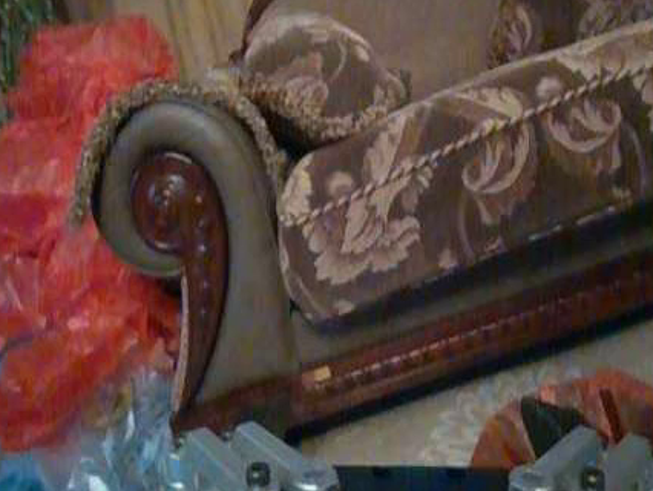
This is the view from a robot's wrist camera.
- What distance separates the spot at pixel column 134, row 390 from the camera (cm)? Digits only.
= 106.5
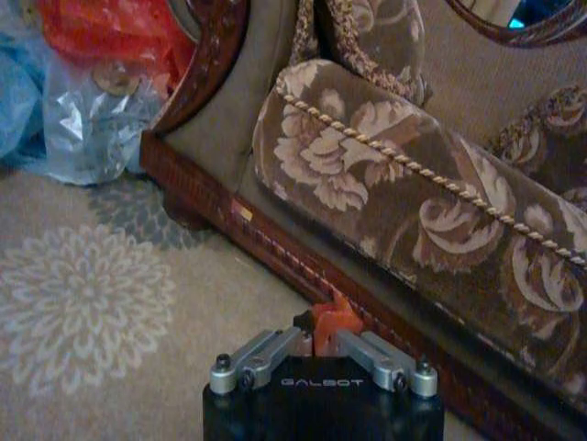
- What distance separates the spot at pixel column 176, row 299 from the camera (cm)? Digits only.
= 68.1
